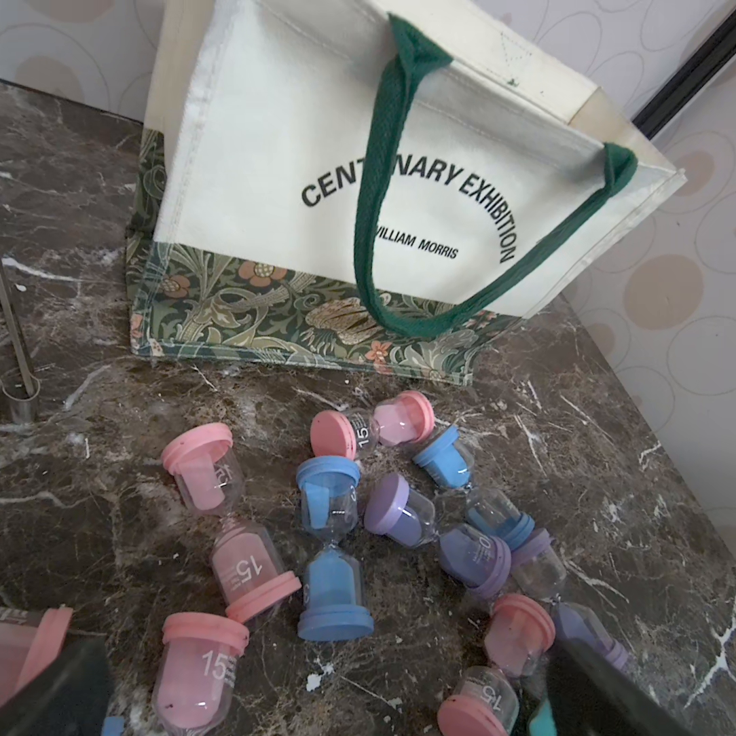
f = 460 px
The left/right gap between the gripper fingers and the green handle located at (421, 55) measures 0.040 m right.
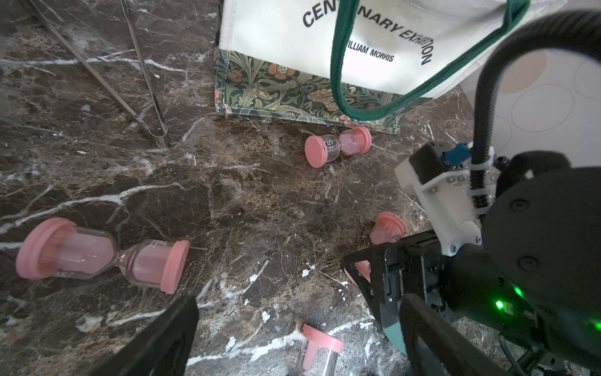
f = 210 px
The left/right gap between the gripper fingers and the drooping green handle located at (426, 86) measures 0.155 m right.
